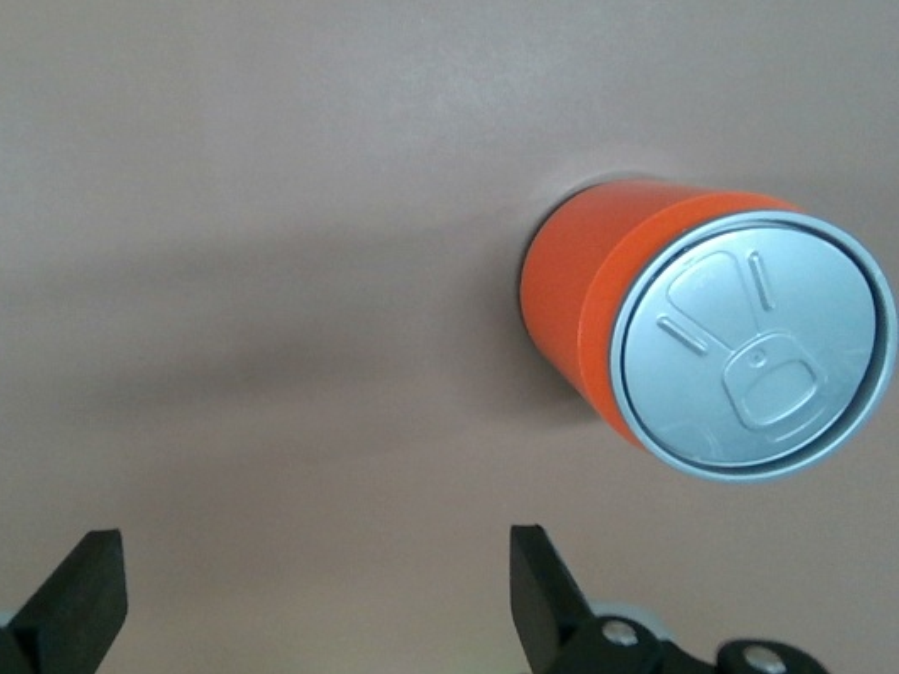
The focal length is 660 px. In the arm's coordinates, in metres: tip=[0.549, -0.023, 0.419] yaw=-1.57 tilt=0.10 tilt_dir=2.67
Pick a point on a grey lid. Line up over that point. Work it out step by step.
Grey lid: at (754, 349)
Spot straight below the gripper: (366, 266)
Gap right in the image ≈ 0.231 m
Gap up in the image ≈ -0.019 m
Image right, in the arm's axes = (cos(yaw), sin(yaw)) = (cos(-1.57), sin(-1.57)) = (0.001, -1.000)
Image up, in the arm's axes = (-sin(yaw), cos(yaw)) = (1.000, 0.001)
Move = gap right × image right + gap up × image up = 0.231 × (0.001, -1.000) + (-0.019) × (1.000, 0.001) = (-0.019, -0.231) m
Target = tip + move = (0.549, -0.023) + (-0.019, -0.231) = (0.530, -0.254) m
Distance to move = √((-0.019)² + (-0.231)²) = 0.232 m
Already lined up (within 0.02 m)? 0.232 ≥ 0.02, so no
